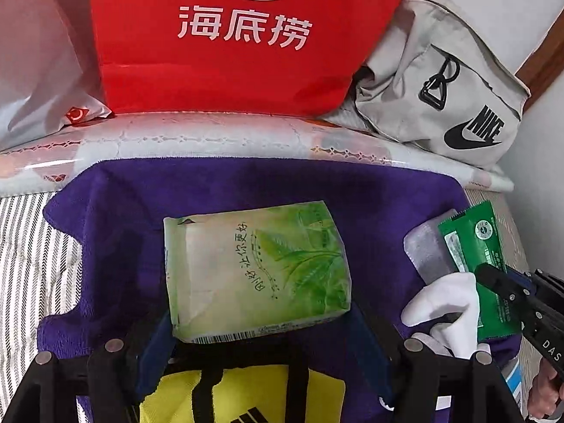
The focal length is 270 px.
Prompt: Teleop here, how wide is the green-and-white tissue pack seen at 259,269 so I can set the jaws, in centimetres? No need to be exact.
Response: Looks like 5 centimetres.

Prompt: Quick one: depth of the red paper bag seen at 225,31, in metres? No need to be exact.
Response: Looks like 0.15 metres.

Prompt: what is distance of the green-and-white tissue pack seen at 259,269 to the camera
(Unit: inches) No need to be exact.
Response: Depth: 4 inches.

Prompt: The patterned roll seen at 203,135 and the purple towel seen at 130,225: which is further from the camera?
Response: I'd go with the patterned roll.

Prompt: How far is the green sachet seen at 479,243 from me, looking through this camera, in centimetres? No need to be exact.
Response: The depth is 16 centimetres.

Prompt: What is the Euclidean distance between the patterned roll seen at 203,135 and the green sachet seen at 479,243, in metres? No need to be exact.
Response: That's roughly 0.23 metres.

